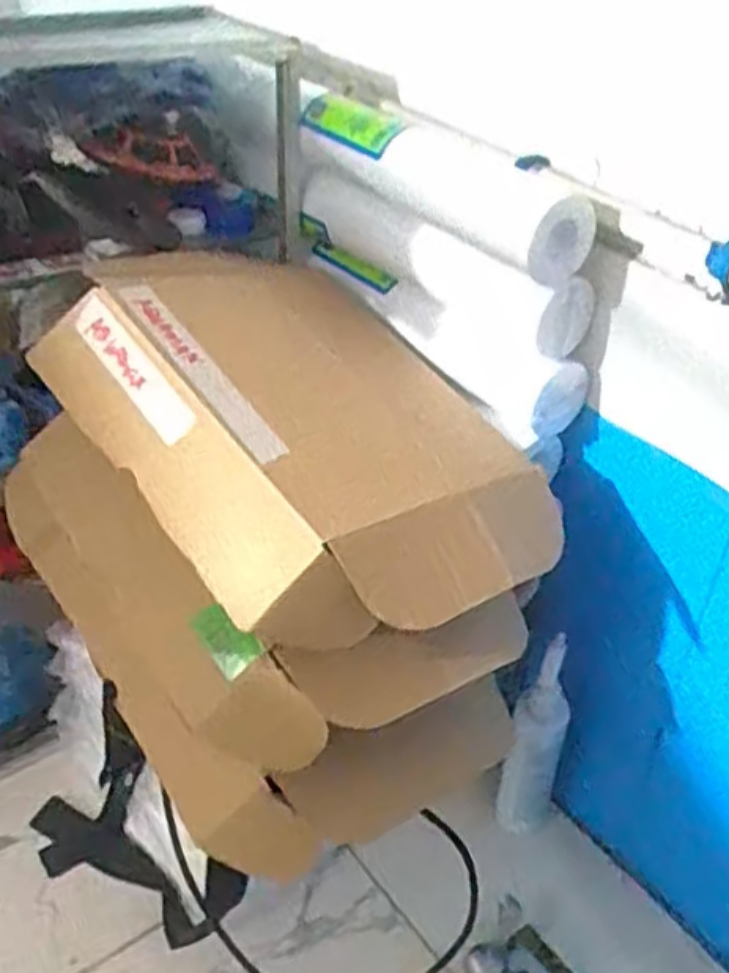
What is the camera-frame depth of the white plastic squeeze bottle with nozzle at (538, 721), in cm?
83.0
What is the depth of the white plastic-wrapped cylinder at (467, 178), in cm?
68.6
